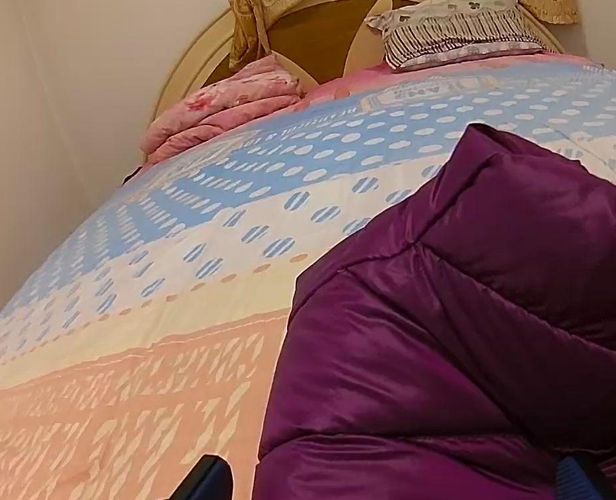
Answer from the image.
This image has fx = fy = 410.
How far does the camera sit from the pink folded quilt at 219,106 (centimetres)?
130.2
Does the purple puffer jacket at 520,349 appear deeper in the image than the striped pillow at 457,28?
nope
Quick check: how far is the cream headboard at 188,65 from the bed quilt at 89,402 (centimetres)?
174.4
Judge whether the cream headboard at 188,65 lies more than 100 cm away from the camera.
yep
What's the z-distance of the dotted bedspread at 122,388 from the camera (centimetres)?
27.2
